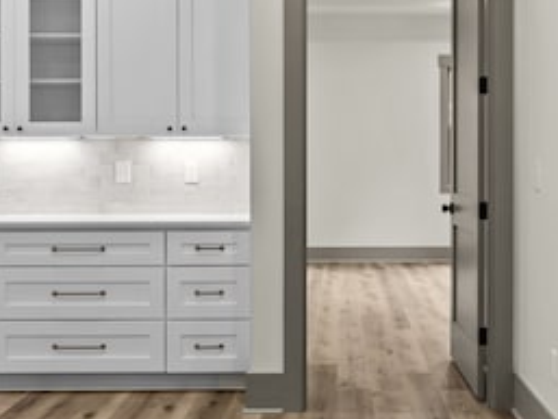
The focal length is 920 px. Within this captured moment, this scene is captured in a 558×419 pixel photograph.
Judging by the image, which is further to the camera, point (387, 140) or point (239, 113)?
point (387, 140)

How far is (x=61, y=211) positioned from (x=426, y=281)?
175 inches

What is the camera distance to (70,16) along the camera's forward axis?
191 inches

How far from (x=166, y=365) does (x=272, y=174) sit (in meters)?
1.15

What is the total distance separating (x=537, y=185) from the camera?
11.8ft

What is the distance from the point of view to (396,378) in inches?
189

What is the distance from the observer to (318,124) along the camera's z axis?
1049 centimetres

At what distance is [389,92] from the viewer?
34.0 ft

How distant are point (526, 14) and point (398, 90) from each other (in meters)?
6.59

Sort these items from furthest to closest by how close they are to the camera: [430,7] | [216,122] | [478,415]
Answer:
[430,7], [216,122], [478,415]

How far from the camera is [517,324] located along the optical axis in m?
4.02

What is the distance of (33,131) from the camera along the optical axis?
16.0 ft

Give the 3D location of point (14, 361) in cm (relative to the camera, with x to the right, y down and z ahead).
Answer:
(-129, 75, 463)

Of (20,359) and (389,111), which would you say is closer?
(20,359)

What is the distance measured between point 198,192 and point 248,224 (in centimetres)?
78

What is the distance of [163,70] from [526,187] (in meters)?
2.00

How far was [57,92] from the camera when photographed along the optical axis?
4.87 metres

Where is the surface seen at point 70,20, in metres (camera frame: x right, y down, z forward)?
(-1.07, -0.98, 4.85)

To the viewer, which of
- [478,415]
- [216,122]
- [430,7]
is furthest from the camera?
[430,7]

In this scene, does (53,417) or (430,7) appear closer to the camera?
(53,417)

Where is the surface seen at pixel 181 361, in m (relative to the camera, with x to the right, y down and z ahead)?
(-0.48, 0.75, 4.57)

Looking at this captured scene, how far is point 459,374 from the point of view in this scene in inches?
190

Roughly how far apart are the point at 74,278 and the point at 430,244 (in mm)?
6415
